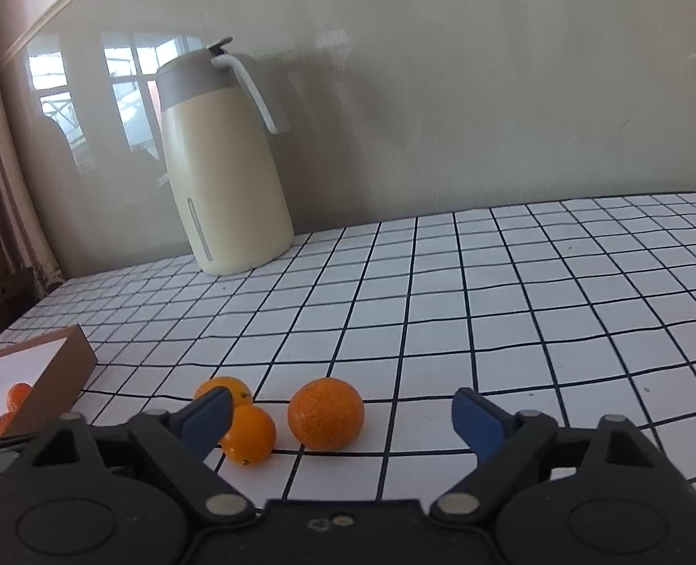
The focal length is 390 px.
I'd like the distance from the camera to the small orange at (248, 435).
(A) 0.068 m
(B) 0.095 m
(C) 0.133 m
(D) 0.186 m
D
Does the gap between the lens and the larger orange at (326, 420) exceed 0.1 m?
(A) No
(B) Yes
B
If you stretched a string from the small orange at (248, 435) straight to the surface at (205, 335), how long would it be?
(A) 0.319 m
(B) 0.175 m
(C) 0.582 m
B
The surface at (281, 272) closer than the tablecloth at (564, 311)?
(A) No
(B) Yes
A
